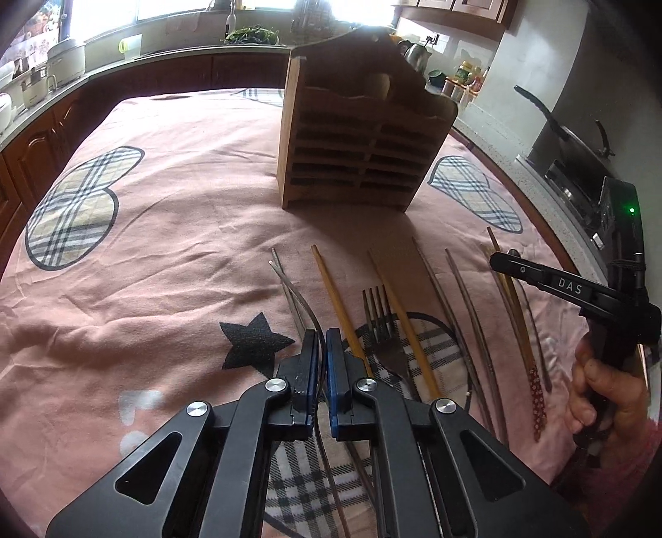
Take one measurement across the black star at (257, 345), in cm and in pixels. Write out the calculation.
True size ≈ 3.9 cm
Endpoints: (231, 347), (292, 343)
Size in the image = √((292 - 231)² + (347 - 343)²) = 61 px
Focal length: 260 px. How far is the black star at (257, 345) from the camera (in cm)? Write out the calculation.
Depth = focal length × true size / size in the image = 260 × 3.9 / 61 = 16.6 cm
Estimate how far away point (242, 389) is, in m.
0.135
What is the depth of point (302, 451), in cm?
12.2
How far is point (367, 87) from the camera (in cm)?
18.3
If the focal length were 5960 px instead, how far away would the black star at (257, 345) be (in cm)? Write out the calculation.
Depth = focal length × true size / size in the image = 5960 × 3.9 / 61 = 381.0 cm
